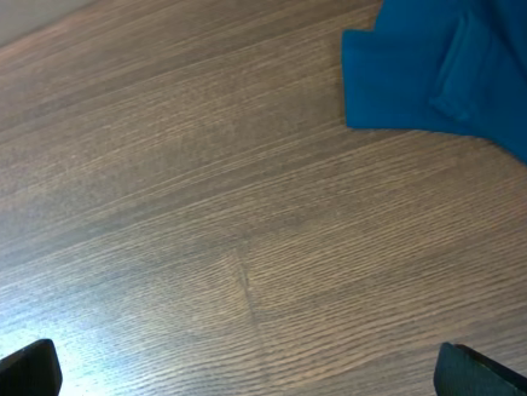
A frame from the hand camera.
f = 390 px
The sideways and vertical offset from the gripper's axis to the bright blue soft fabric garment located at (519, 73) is 18 cm to the right and 5 cm up.
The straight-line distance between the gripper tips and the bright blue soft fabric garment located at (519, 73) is 29 cm.
